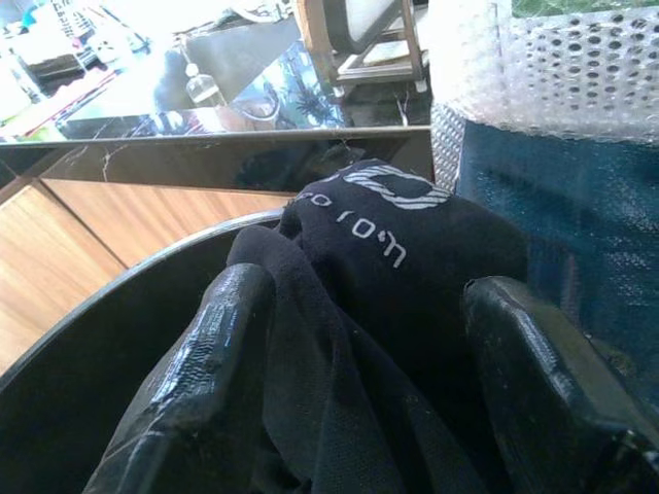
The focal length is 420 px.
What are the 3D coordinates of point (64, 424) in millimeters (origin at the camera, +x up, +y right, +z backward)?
(-99, -150, -232)

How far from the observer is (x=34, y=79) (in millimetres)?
1285

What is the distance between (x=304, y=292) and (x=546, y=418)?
7.3cm

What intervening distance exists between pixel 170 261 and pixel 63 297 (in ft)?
4.049

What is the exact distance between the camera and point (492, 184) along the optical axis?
0.298 m

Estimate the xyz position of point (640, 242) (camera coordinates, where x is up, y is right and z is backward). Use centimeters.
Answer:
(0.2, 17.3, -23.5)

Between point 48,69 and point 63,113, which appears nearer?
point 63,113

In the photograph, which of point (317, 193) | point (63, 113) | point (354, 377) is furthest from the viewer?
point (63, 113)

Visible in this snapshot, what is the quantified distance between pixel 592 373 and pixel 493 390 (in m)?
0.027

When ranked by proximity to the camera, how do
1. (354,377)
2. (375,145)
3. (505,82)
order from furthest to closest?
(375,145)
(505,82)
(354,377)

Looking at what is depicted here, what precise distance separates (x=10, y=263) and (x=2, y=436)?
3.638ft

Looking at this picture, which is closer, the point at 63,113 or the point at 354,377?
the point at 354,377

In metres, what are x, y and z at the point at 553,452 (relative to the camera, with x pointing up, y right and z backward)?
(-0.032, 0.034, -0.064)

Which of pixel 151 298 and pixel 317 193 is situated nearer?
pixel 317 193

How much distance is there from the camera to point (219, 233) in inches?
8.52

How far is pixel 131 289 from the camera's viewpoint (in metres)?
0.218

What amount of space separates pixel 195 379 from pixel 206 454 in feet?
0.034

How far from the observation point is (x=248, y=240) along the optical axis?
0.146 metres

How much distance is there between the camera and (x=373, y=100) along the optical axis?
19.06 inches

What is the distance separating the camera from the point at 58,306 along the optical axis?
47.69 inches

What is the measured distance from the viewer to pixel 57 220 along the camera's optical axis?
1.162 metres

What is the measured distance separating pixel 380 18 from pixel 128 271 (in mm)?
352

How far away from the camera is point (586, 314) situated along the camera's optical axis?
28.6 cm
